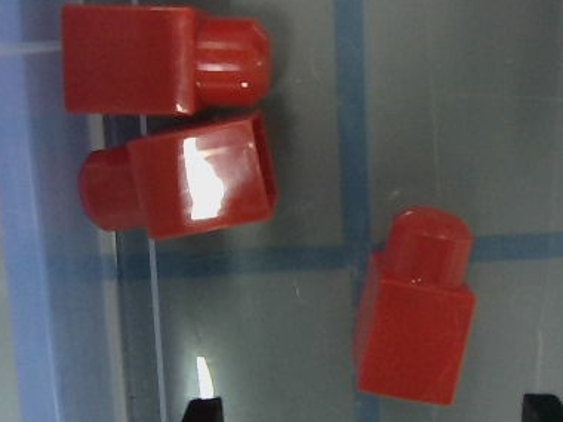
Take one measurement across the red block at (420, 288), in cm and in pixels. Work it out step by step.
Physical span: about 6.0 cm
Endpoints: (402, 398), (434, 207)
Apparent span = sqrt((434 - 402)^2 + (398 - 207)^2) = 194 px
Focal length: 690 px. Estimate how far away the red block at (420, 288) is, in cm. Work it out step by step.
Depth = focal length * physical span / apparent span = 690 * 6.0 / 194 = 21.3 cm
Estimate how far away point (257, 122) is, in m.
0.217
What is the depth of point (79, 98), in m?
0.194
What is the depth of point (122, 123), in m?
0.215
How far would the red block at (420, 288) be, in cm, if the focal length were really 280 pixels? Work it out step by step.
Depth = focal length * physical span / apparent span = 280 * 6.0 / 194 = 8.7 cm
